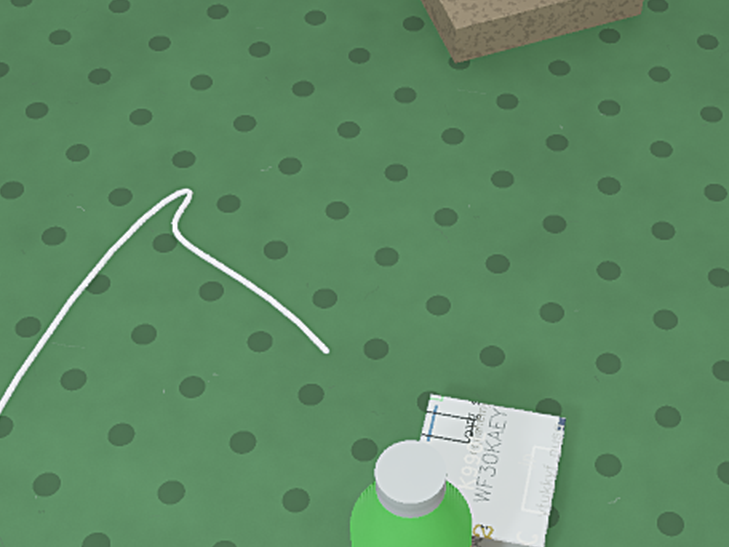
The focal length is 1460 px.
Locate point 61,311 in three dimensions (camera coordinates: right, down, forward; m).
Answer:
(-0.174, 0.022, 0.855)

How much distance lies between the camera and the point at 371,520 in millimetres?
628

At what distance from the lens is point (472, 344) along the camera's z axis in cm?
83.5

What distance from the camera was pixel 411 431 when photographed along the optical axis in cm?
80.2

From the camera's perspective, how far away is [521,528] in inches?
28.78

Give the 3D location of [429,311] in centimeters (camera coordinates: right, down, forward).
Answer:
(3.8, 2.2, 85.0)

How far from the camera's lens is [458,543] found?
0.633 meters

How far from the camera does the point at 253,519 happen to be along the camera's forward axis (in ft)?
2.537

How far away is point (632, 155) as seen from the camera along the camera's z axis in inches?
36.14

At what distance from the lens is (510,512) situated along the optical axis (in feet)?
2.417

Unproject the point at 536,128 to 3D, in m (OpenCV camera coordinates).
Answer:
(0.110, -0.093, 0.934)

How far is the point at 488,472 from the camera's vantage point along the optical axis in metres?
0.751
